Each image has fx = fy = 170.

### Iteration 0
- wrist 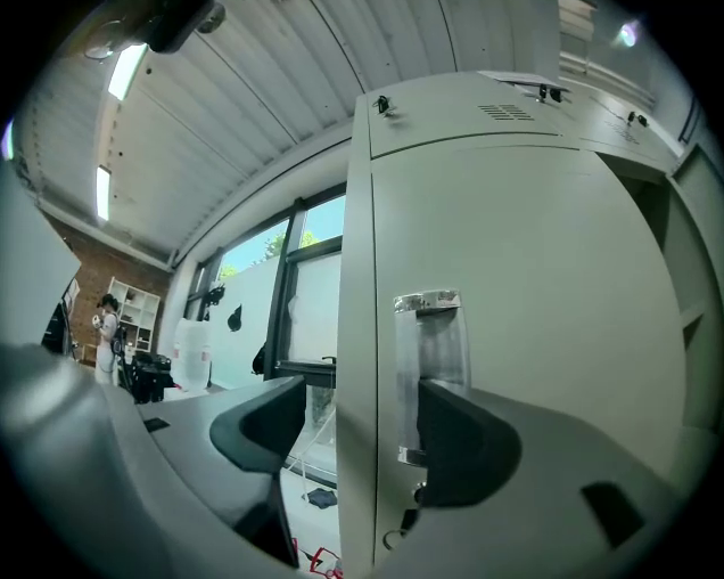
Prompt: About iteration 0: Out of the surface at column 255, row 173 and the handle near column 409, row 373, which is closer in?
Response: the handle near column 409, row 373

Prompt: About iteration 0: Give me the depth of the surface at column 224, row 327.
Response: 1.49 meters


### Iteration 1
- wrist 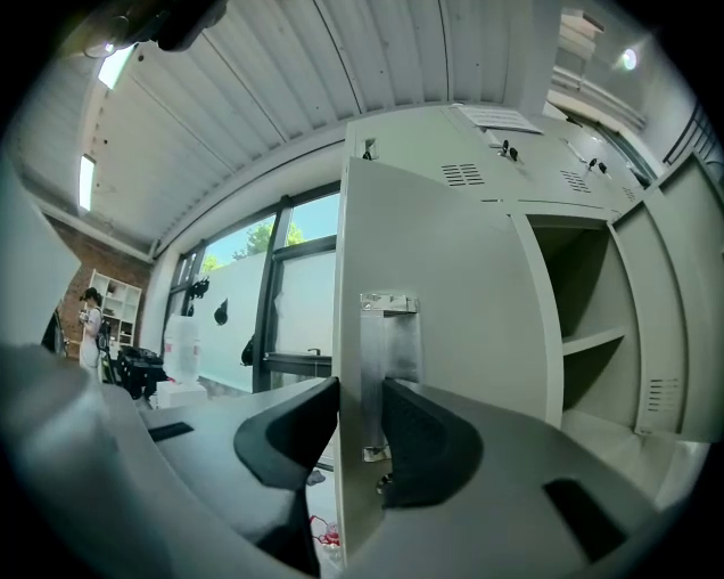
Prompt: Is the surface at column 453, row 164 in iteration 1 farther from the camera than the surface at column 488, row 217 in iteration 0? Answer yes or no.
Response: yes

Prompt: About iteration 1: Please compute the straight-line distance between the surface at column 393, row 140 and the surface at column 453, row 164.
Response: 0.17 meters

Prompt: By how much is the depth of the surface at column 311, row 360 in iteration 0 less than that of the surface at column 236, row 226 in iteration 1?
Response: 0.83 meters

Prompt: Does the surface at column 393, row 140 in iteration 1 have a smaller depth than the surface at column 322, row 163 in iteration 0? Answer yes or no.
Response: yes

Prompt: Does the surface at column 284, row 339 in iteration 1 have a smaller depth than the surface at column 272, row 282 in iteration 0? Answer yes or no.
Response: yes

